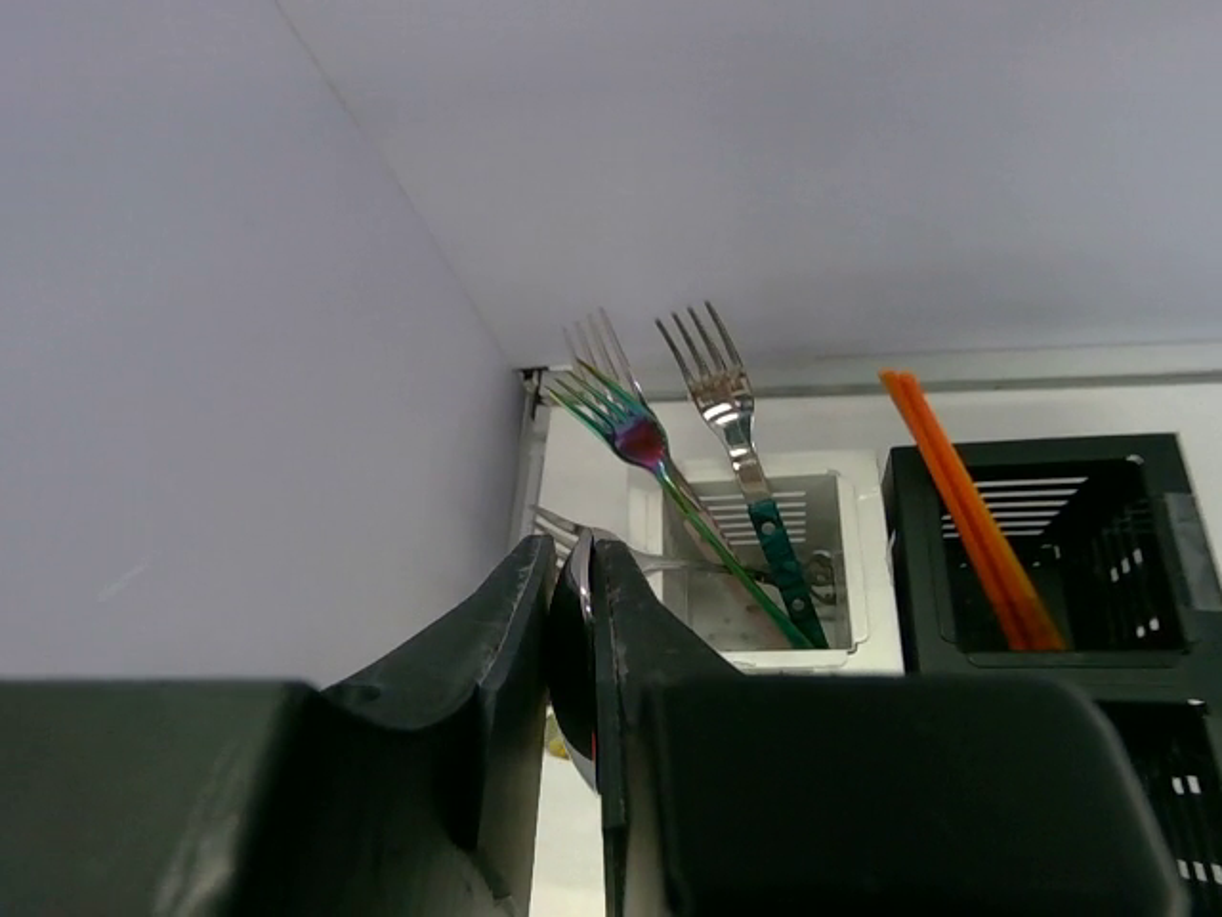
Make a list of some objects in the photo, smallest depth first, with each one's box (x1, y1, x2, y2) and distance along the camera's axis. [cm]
black plastic basket: [1100, 703, 1222, 915], 26.3 cm
rainbow metal fork: [546, 359, 813, 650], 29.4 cm
silver fork: [655, 302, 827, 646], 29.9 cm
black plastic basket: [886, 436, 1222, 699], 31.2 cm
orange chopstick: [880, 371, 1065, 651], 32.0 cm
white plastic basket: [628, 451, 903, 674], 32.1 cm

